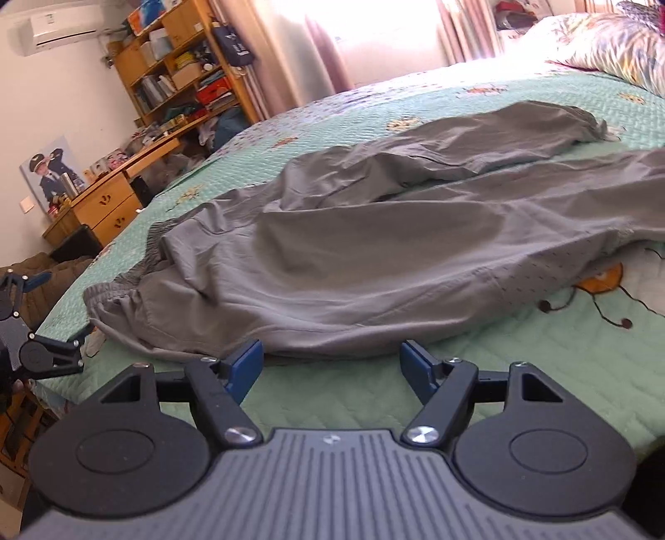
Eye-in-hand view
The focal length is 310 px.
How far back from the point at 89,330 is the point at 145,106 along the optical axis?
1760 mm
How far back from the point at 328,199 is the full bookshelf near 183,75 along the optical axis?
1556 mm
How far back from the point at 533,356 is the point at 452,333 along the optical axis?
30 mm
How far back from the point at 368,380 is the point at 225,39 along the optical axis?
1580 mm
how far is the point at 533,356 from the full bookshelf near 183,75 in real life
2704 mm
